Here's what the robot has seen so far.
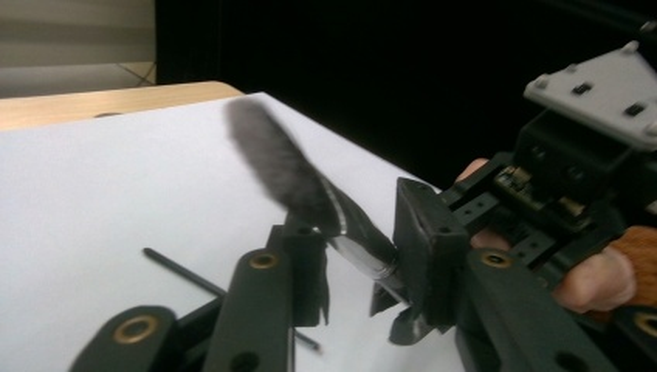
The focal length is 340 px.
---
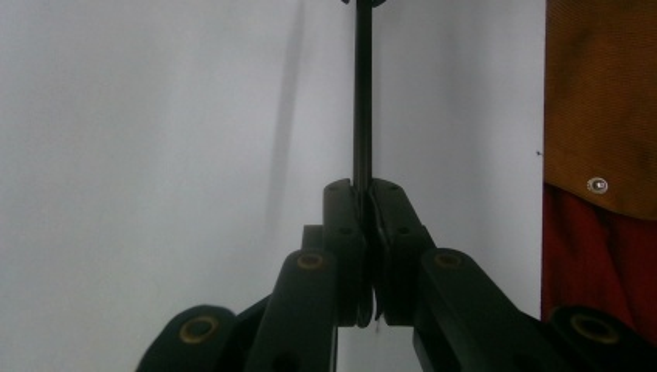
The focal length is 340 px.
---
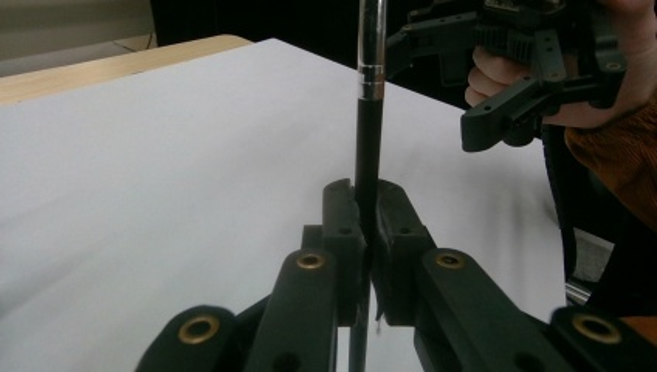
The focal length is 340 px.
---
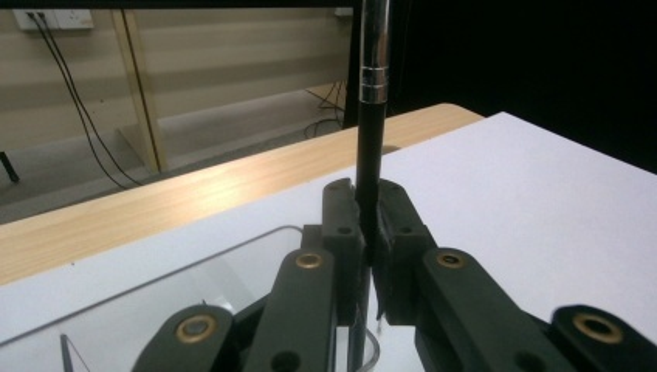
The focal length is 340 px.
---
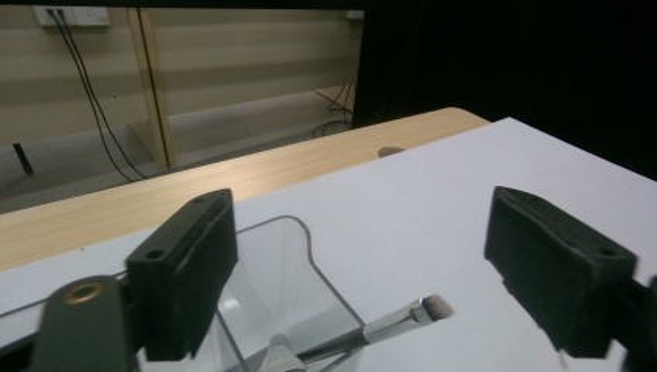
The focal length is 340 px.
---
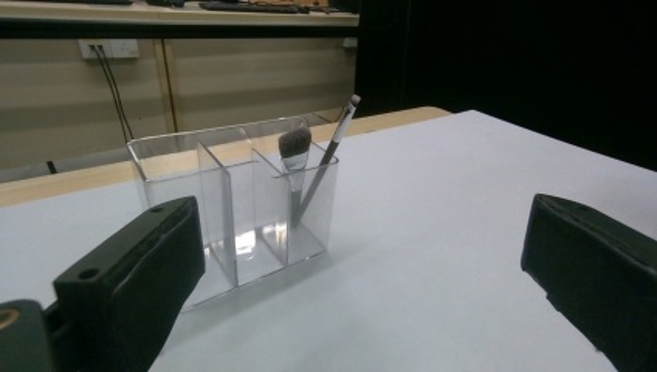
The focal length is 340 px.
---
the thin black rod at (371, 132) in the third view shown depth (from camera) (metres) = 0.084
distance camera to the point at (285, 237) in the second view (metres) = 0.145
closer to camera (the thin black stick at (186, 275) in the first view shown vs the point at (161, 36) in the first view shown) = thin black stick at (186, 275) in the first view shown
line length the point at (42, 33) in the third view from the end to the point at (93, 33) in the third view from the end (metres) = 0.125
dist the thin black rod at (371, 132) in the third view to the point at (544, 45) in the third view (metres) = 0.145
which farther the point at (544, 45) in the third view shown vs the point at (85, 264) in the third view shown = point at (85, 264) in the third view shown
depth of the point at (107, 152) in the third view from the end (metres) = 1.486
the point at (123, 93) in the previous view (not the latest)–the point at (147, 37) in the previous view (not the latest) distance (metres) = 0.212
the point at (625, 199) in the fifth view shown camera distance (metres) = 0.390
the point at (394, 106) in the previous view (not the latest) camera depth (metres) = 1.467
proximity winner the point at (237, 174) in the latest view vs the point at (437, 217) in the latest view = point at (237, 174) in the latest view
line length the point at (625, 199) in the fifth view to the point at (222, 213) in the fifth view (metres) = 0.481
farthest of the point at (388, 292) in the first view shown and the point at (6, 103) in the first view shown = point at (6, 103) in the first view shown
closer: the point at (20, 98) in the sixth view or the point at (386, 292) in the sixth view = point at (386, 292) in the sixth view
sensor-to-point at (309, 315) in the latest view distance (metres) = 0.231
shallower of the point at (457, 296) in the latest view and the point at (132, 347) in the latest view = point at (132, 347) in the latest view
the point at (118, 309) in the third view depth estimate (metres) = 0.187
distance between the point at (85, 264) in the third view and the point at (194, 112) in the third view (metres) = 0.204
